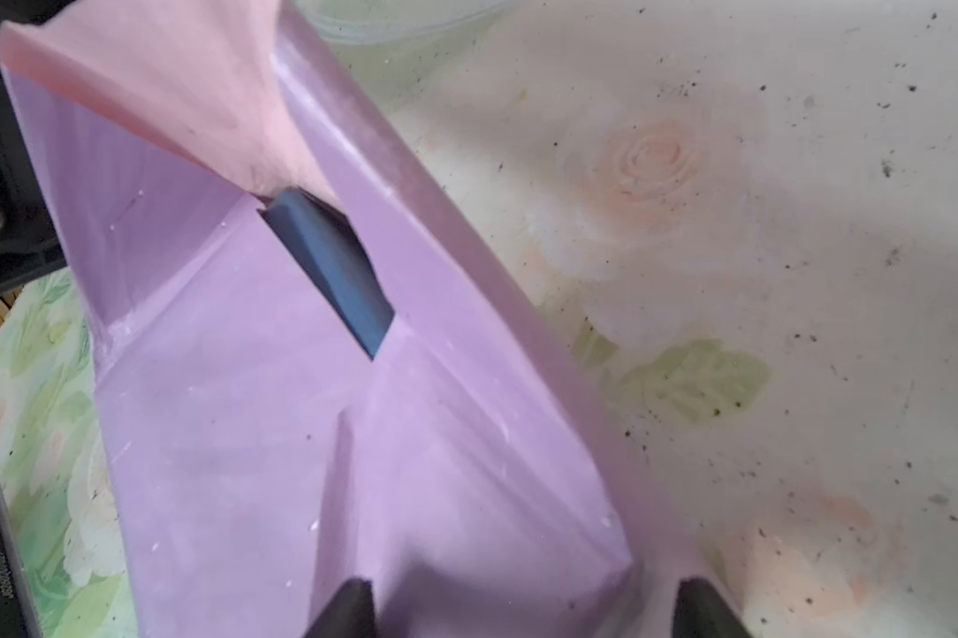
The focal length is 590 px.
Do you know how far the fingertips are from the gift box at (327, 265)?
0.074 meters
